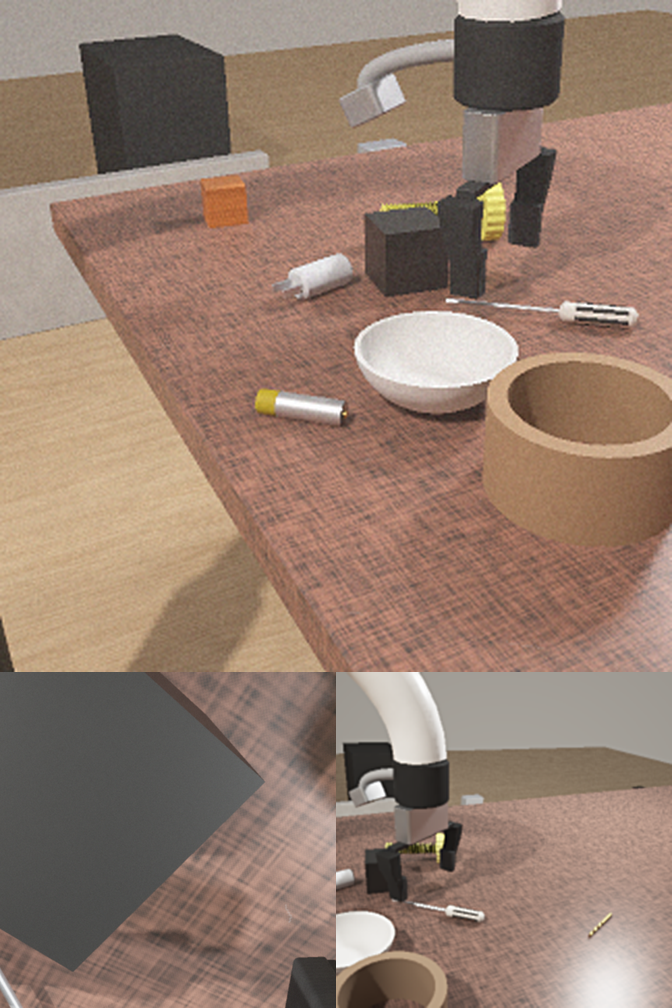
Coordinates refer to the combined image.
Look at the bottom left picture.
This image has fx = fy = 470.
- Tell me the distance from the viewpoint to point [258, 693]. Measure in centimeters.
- Maybe 11.4 cm.
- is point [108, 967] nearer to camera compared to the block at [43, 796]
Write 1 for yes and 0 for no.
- 0
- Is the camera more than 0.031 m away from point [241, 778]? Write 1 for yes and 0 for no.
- 1
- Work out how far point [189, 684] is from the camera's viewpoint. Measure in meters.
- It's roughly 0.111 m from the lens.
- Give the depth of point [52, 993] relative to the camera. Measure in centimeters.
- 14.9 cm, roughly.
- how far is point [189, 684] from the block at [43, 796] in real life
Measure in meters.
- Best guess: 0.056 m.
